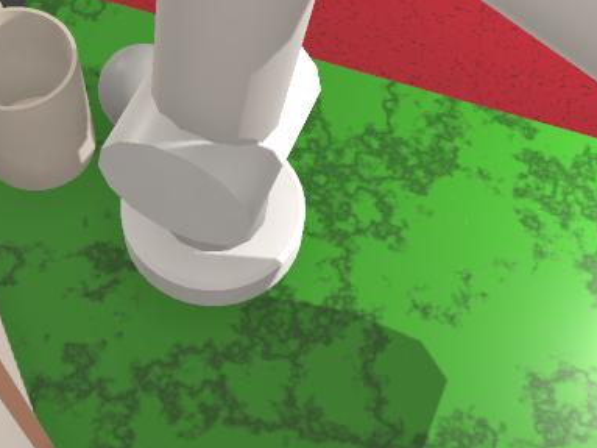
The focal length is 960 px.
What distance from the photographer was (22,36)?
66.2 centimetres

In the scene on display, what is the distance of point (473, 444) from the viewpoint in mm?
631

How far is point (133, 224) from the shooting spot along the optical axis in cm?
64.8

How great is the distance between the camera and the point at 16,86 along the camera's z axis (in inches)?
27.84

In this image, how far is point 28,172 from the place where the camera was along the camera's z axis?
0.671 meters

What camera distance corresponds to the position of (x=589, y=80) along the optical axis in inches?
44.90

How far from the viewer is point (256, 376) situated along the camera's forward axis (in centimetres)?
64.1

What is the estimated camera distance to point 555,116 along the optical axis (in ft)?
3.987
